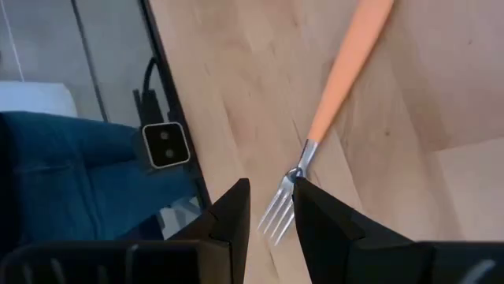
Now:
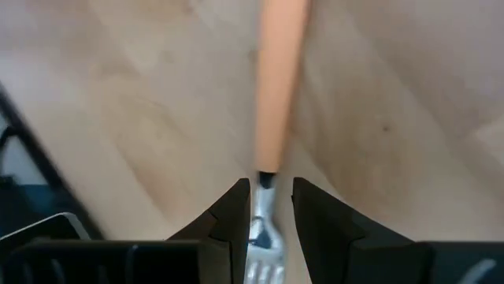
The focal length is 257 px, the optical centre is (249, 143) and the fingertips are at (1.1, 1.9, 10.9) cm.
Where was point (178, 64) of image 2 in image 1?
[277, 55]
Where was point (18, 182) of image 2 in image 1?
[155, 95]
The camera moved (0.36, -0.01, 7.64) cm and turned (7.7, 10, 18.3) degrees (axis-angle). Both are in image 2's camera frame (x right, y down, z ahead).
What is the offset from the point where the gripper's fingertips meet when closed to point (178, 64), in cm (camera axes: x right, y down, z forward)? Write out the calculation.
In image 1: (277, 55)
Lens distortion: small
Without the rotation = (277, 55) rotated by (-7.7, -10, -18.3) degrees = (210, 94)
Shift in x = 210 - 178 = 32 px
Pixels from centre = 210 - 249 = -39 px
Depth = (focal length * move right - pixels from centre * move ahead) / shift = (257 * 0.36 - (-39) * 7.64) / 32 = (92.52 - (-297.96)) / 32 = 390.48 / 32 = 12.2 cm
Right of the camera = (x - centre x) * depth / focal length = (178 - 249) * 12.2 / 257 = -3.4 cm
Down from the camera = (y - centre y) * depth / focal length = (64 - 143) * 12.2 / 257 = -3.8 cm
From the fingertips = (right, down, depth) - fingertips = (-3.4, -3.8, 12.2) - (1.1, 1.9, 10.9) = (-4.5, -5.7, 1.3) cm
Would closing now pinch that exact spot? no
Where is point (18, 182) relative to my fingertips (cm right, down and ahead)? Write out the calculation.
In image 1: (155, 95)
Lens distortion: small
Without the rotation = (155, 95) rotated by (-7.7, -10, -18.3) degrees = (96, 169)
Shift in x = 96 - 18 = 78 px
Pixels from centre = 96 - 249 = -153 px
Depth = (focal length * move right - pixels from centre * move ahead) / shift = (257 * 0.36 - (-153) * 7.64) / 78 = (92.52 - (-1168.92)) / 78 = 1261.44 / 78 = 16.2 cm
Right of the camera = (x - centre x) * depth / focal length = (18 - 249) * 16.2 / 257 = -14.6 cm
Down from the camera = (y - centre y) * depth / focal length = (182 - 143) * 16.2 / 257 = 2.5 cm
From the fingertips = (right, down, depth) - fingertips = (-14.6, 2.5, 16.2) - (1.1, 1.9, 10.9) = (-15.7, 0.6, 5.3) cm
Would closing now pinch that exact spot? no
